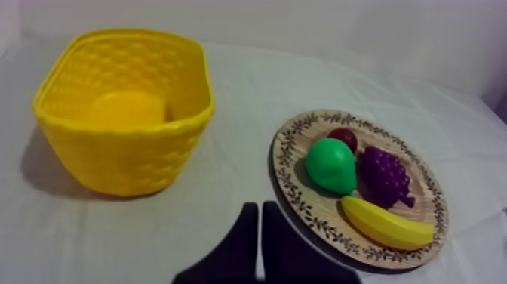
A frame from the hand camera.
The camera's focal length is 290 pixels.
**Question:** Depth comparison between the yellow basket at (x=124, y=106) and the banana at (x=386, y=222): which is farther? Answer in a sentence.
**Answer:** In this photo, of the yellow basket at (x=124, y=106) and the banana at (x=386, y=222), the more distant one is the yellow basket.

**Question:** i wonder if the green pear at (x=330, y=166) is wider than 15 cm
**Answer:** no

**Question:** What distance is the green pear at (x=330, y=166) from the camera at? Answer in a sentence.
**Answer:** The green pear at (x=330, y=166) has a depth from the camera of 36.5 cm.

